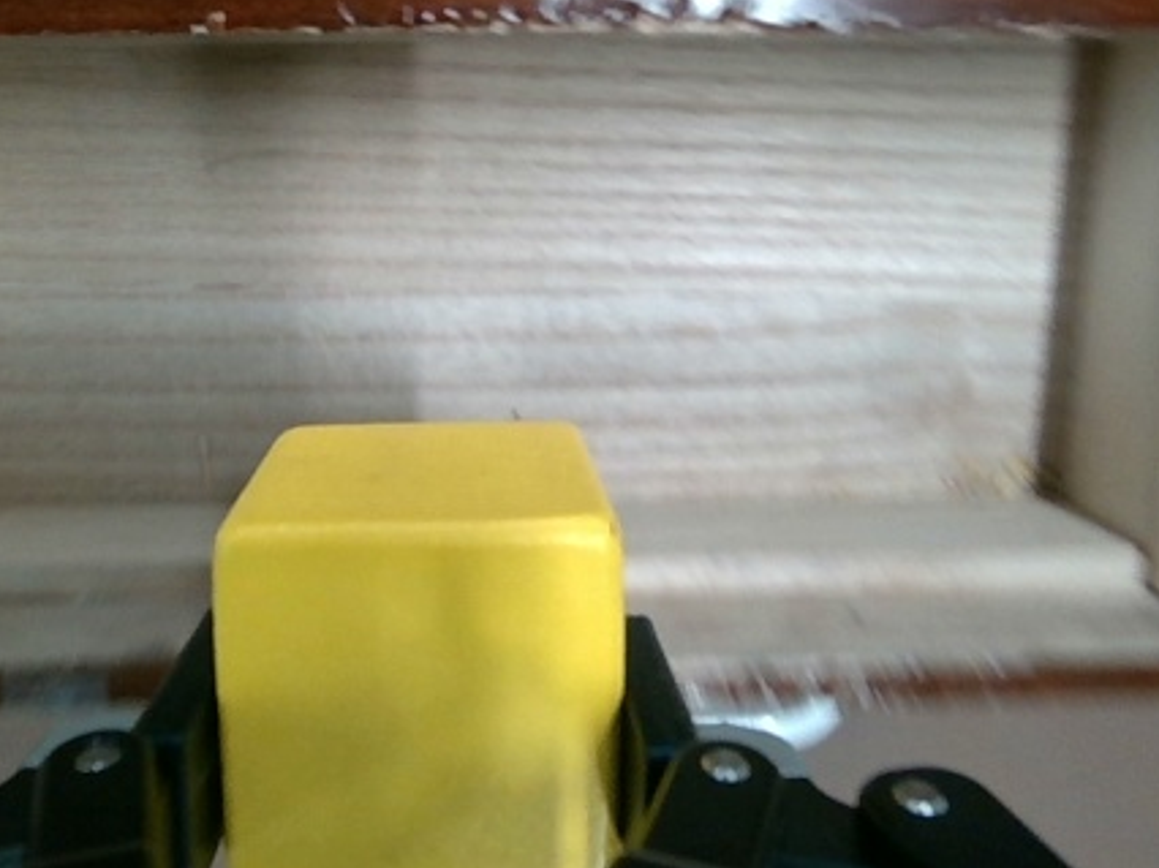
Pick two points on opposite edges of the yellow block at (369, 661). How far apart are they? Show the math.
Real size ≈ 5.0 cm
Endpoints: (218, 667), (620, 652)
Size in the image = sqrt((620 - 218)^2 + (667 - 652)^2) = 402 px
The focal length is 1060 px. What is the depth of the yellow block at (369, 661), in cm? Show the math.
Depth = focal length * real size / size in the image = 1060 * 5.0 / 402 = 13.2 cm
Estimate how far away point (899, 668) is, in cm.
21.1
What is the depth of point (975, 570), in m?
0.24
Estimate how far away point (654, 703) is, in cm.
12.9
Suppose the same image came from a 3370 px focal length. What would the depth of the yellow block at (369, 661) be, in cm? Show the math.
Depth = focal length * real size / size in the image = 3370 * 5.0 / 402 = 41.9 cm
